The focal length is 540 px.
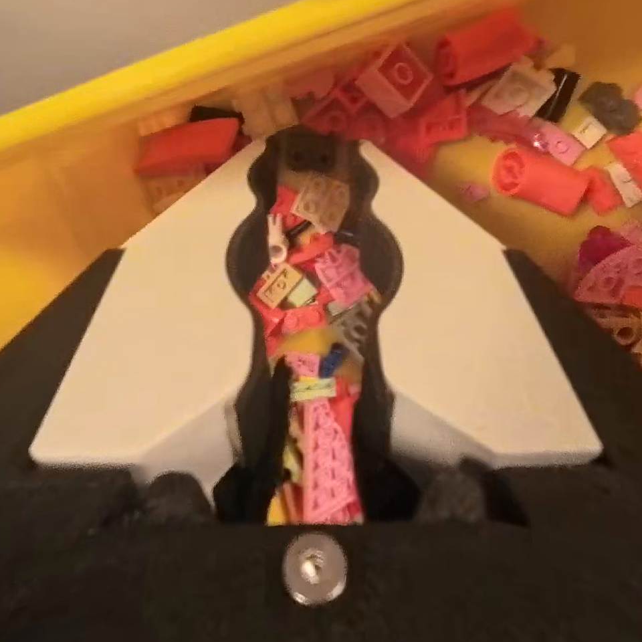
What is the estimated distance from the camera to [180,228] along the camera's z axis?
0.098 m

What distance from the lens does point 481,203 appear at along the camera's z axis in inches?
7.05

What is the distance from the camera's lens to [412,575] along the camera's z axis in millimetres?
56

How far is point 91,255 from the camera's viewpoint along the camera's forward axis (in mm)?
138

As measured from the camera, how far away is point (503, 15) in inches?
5.48

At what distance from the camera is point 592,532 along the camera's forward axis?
63 millimetres

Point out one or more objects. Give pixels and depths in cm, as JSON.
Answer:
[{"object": "yellow plastic bin", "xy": [165, 73], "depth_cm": 6.9}]

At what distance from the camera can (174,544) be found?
0.058 metres
